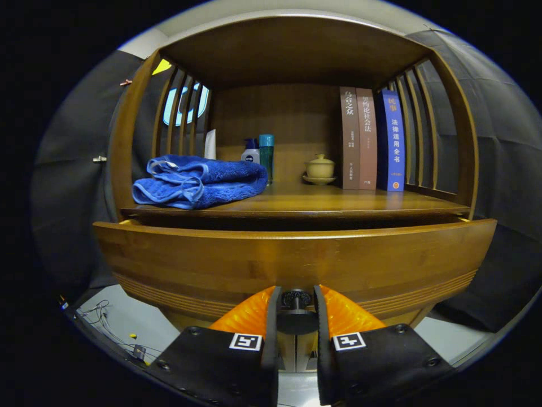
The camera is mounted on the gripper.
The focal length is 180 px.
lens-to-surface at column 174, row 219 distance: 20.4 cm.
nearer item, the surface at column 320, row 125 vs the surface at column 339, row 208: The surface at column 339, row 208.
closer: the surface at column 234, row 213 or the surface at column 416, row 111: The surface at column 234, row 213.
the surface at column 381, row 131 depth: 31.1 cm.
